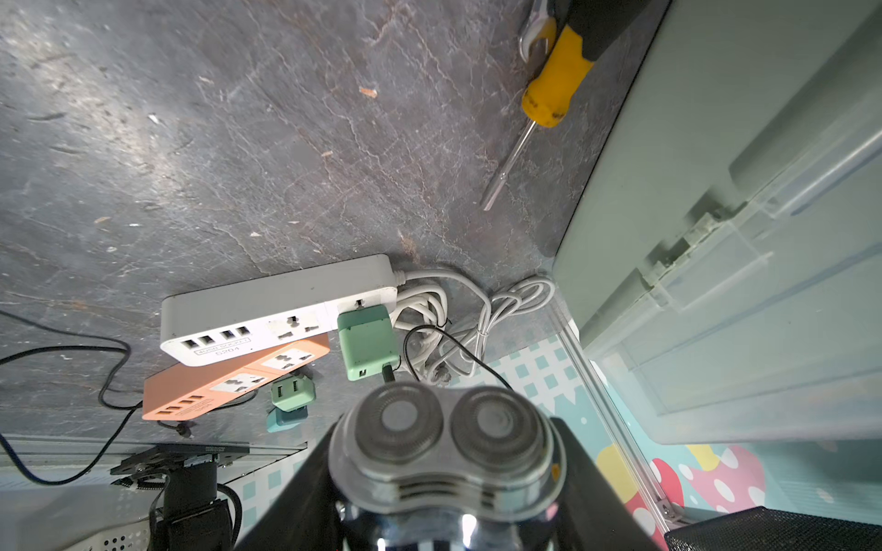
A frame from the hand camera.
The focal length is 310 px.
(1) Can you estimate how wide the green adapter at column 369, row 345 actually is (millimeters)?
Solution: A gripper closing on the green adapter at column 369, row 345 needs an opening of about 41 millimeters.
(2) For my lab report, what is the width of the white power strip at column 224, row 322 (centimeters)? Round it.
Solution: The true width of the white power strip at column 224, row 322 is 5 centimeters.
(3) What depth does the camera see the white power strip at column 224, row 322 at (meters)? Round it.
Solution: From the viewpoint of this photo, the white power strip at column 224, row 322 is 0.21 meters away.
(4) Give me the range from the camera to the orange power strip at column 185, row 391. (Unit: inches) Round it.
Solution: In this image, the depth of the orange power strip at column 185, row 391 is roughly 10 inches.
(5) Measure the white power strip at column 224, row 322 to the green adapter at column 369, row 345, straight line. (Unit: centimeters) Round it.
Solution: A straight line from the white power strip at column 224, row 322 to the green adapter at column 369, row 345 would be 10 centimeters long.
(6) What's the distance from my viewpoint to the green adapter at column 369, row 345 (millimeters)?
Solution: The z-distance from the camera to the green adapter at column 369, row 345 is 240 millimeters.
